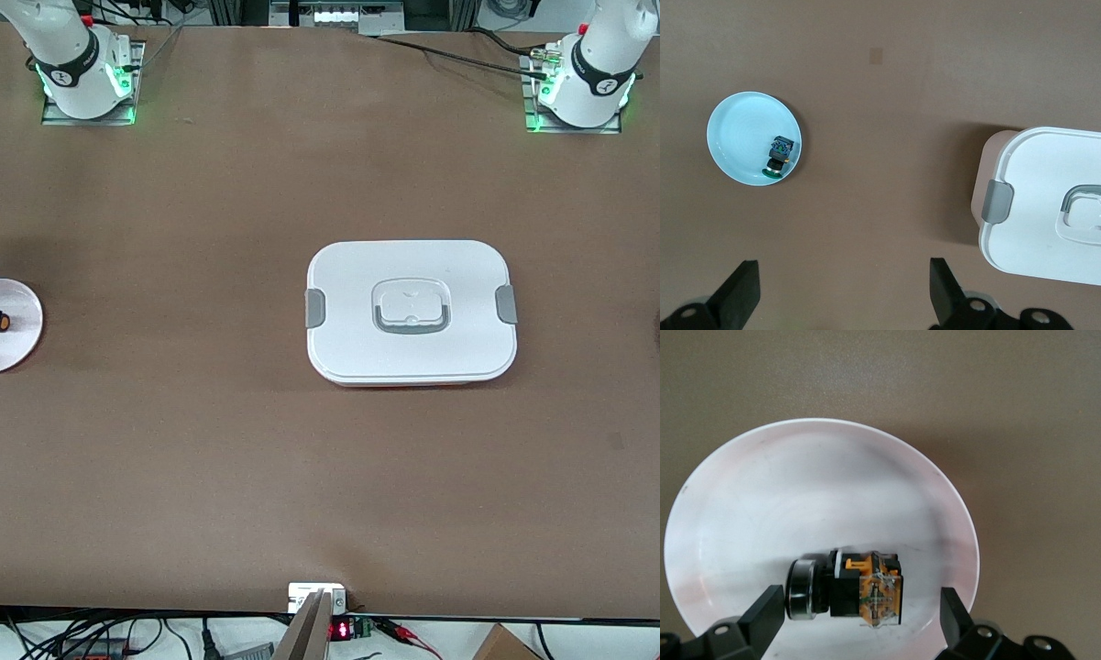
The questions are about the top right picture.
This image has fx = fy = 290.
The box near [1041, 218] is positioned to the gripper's right.
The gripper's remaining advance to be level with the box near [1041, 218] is 25.8 centimeters.
